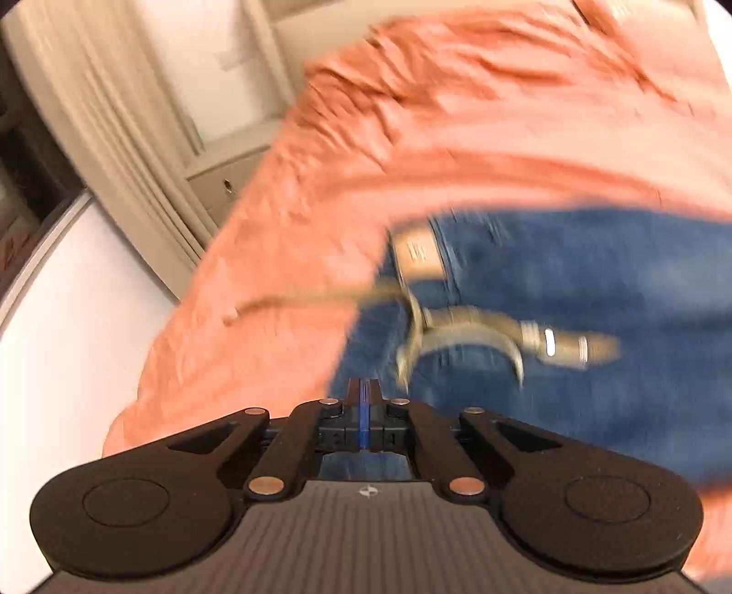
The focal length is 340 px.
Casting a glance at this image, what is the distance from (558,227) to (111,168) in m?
1.136

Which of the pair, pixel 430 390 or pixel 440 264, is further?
pixel 440 264

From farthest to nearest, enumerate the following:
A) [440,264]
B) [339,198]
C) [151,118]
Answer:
[151,118] → [339,198] → [440,264]

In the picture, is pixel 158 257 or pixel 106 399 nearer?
pixel 106 399

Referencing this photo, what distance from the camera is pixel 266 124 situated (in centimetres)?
113.1

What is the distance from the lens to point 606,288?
257 mm

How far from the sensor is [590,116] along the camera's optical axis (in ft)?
1.543

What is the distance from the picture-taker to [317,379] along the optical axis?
281mm

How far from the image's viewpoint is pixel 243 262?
0.405m

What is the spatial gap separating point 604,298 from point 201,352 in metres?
0.404

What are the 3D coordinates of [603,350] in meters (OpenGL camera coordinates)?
(0.184, -0.036, -0.215)

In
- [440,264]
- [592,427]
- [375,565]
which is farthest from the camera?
[440,264]

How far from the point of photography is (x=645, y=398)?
0.179 meters

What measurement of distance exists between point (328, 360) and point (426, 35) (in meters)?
0.829

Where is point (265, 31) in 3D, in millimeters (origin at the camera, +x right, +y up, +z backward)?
(-352, 948, -854)

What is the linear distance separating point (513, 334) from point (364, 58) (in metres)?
0.849

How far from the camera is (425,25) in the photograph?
0.662m

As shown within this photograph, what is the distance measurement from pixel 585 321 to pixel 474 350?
106 mm

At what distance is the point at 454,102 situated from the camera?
0.574m

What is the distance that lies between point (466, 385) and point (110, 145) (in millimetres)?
1158

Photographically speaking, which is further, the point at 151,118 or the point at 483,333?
the point at 151,118

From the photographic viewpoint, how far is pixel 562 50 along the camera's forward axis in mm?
554

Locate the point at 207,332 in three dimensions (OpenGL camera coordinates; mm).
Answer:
(-178, -32, -346)
